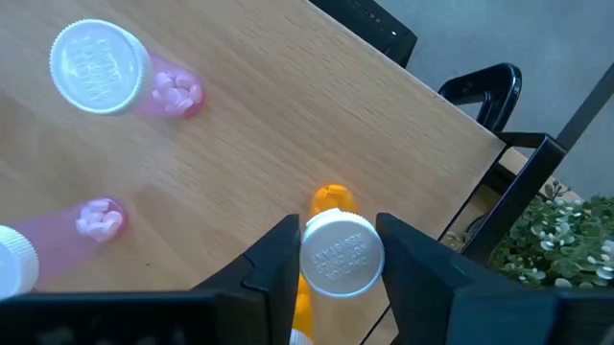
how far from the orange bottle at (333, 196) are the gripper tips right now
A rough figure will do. Approximately 0.04 m.
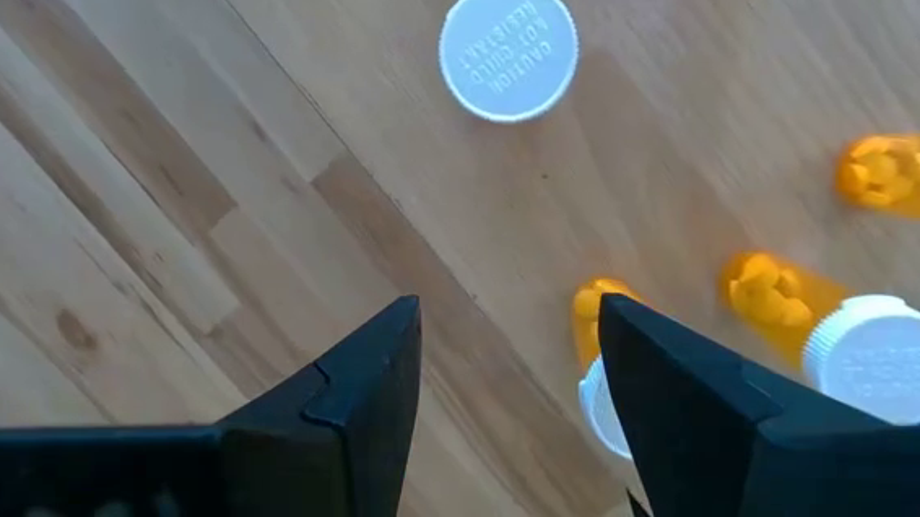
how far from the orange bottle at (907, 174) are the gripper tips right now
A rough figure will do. Approximately 0.12 m.
